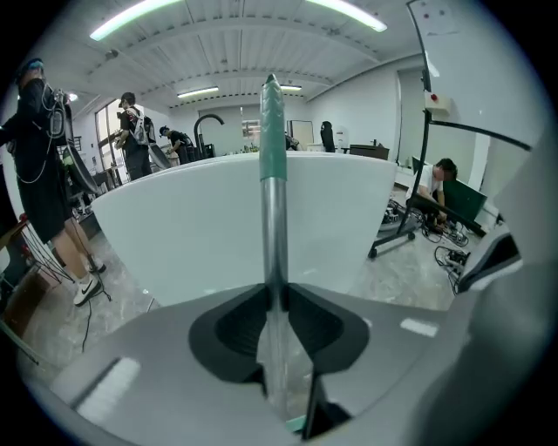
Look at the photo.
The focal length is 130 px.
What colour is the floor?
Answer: The floor is light grey.
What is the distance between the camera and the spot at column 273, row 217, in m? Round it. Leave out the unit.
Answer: 0.10
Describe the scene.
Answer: A gripper holds an upright silver rod with a green top in front of a large white surface. Behind it is a bright room with white walls and a ribbed ceiling with strip lights. Several people are around the room, including one crouching on the right near some cables.
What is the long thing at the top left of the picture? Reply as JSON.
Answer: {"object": "ceiling light"}
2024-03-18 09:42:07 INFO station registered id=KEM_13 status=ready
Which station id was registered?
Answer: KEM_13
